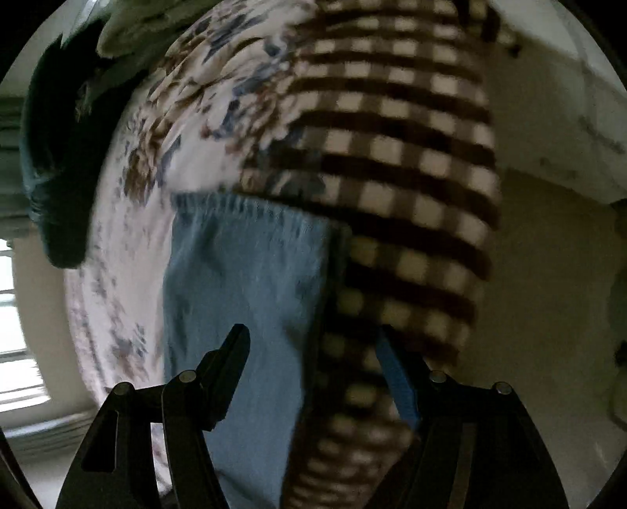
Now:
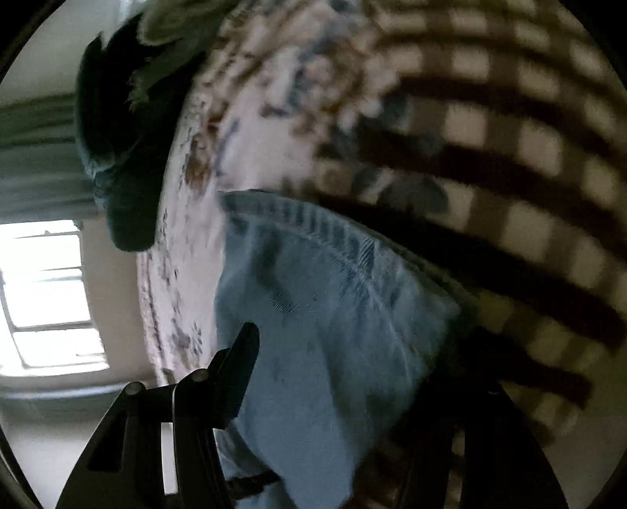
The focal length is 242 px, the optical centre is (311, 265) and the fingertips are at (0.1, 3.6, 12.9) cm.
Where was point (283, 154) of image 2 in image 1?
[219, 167]
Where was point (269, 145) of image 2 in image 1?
[207, 160]
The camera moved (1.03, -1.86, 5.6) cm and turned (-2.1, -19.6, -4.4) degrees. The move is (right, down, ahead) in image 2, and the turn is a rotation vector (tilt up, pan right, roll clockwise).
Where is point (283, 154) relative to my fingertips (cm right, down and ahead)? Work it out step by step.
Same point in image 1: (219, 167)
Lens distortion: too large to triangulate
Depth ≈ 16.7 cm
Right of the camera ≈ -2.1 cm
Down from the camera ≈ -8.3 cm
Offset = (right, down, depth) - fingertips = (-2.1, -8.3, 16.7) - (0.1, 3.6, 12.9) = (-2.2, -11.9, 3.8) cm
Would closing now pinch that exact spot? no
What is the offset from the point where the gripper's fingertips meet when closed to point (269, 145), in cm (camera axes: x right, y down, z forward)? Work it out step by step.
Same point in image 1: (207, 160)
Lens distortion: too large to triangulate
Depth ≈ 18.2 cm
Right of the camera ≈ -3.6 cm
Down from the camera ≈ -10.0 cm
Offset = (right, down, depth) - fingertips = (-3.6, -10.0, 18.2) - (0.1, 3.6, 12.9) = (-3.7, -13.6, 5.3) cm
Would closing now pinch that exact spot? no
